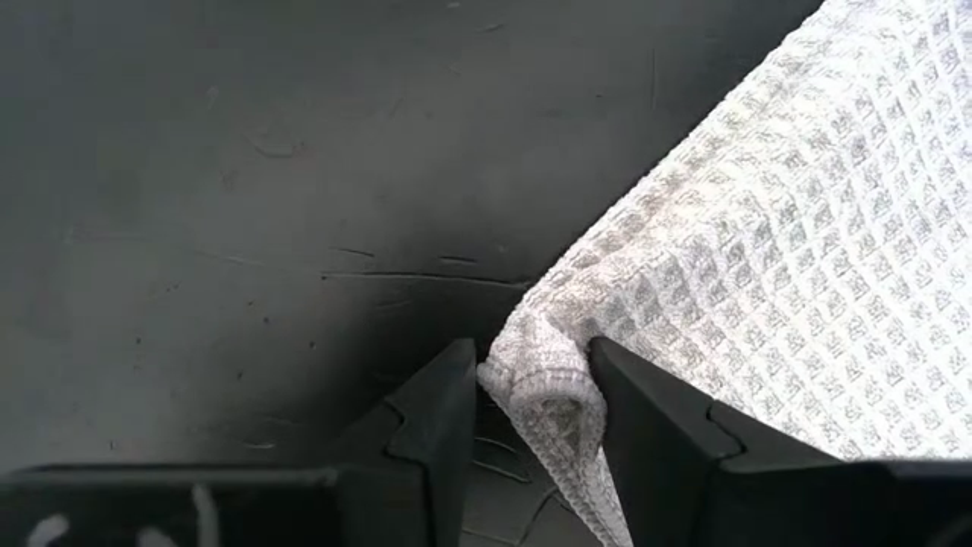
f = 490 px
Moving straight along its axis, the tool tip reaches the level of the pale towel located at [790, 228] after 1.0 cm.
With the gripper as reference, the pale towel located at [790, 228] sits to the right.
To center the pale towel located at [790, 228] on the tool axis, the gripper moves 5.7 cm to the right and 2.8 cm up.
